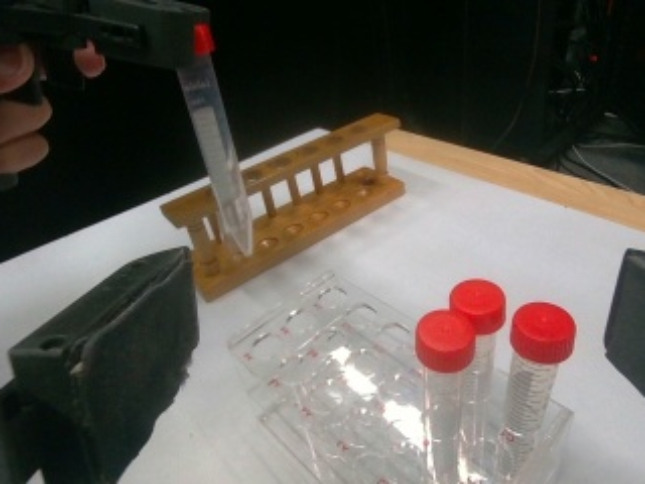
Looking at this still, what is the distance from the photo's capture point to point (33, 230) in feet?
2.833

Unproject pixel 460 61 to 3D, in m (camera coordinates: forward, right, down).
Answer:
(1.504, 0.487, -0.636)

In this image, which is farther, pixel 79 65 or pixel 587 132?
pixel 587 132

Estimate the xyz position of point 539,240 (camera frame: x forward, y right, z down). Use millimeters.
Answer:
(375, 193, -1)

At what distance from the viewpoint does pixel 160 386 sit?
0.081m

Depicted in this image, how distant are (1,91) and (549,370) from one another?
24.3cm

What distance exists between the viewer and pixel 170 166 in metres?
1.043

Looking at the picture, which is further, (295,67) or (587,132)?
(587,132)

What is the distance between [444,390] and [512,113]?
1.553 meters

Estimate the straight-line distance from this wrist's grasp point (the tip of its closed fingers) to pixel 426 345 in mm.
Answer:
50

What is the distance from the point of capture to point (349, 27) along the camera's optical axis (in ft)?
4.837

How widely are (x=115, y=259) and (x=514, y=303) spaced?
1.278ft

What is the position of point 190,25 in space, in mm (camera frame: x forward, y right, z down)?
(185, -54, -90)

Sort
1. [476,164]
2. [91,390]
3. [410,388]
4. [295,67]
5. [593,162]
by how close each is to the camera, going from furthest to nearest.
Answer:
1. [593,162]
2. [295,67]
3. [476,164]
4. [410,388]
5. [91,390]

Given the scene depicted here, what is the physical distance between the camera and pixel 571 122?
170.7 centimetres

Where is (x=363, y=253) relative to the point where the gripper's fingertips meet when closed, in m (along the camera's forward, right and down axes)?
(0.295, 0.021, 0.004)

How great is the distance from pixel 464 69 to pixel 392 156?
114.6 centimetres

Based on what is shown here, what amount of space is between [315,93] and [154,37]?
130.9 cm

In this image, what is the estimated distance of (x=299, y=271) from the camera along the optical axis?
0.400 meters

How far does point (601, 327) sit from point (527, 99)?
4.517 ft

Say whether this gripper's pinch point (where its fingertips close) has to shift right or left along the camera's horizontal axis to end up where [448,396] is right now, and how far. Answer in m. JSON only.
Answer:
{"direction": "right", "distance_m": 0.030}

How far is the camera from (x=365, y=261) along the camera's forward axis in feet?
1.300

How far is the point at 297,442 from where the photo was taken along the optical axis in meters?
0.258

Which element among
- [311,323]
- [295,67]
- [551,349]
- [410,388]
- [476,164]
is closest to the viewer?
[551,349]

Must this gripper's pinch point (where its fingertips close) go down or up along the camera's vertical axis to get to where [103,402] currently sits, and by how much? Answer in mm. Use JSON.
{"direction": "down", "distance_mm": 17}

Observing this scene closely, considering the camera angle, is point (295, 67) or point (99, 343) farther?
point (295, 67)

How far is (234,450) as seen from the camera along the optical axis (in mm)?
268
